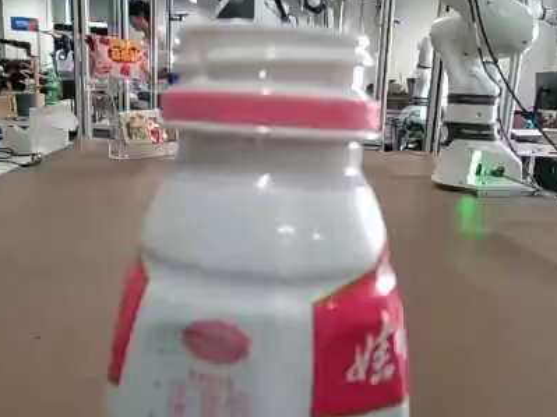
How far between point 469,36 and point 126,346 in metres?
1.196

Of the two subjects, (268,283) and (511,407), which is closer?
(268,283)

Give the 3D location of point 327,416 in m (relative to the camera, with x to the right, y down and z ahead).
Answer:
(0.008, 0.034, 0.087)

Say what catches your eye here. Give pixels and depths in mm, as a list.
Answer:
- bottle (257, 343): 83 mm

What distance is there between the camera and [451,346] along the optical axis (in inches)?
17.23

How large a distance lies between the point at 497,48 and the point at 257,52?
1.113 m

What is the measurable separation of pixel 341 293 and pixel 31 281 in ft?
1.723

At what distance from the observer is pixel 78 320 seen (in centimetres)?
46.0

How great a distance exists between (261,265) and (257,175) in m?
0.015

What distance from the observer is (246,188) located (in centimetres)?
8.8

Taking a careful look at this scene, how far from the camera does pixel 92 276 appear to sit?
0.564 meters

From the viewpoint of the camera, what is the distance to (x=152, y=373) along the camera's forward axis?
88 mm

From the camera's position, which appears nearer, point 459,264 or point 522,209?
point 459,264

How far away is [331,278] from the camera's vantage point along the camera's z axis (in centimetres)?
8.8

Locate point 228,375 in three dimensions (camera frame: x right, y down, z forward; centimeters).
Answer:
(-0.8, 2.6, 8.4)

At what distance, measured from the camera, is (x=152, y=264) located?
9.1 cm

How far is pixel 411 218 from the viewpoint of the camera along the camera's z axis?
0.895 metres

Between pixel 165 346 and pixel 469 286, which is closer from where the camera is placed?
pixel 165 346
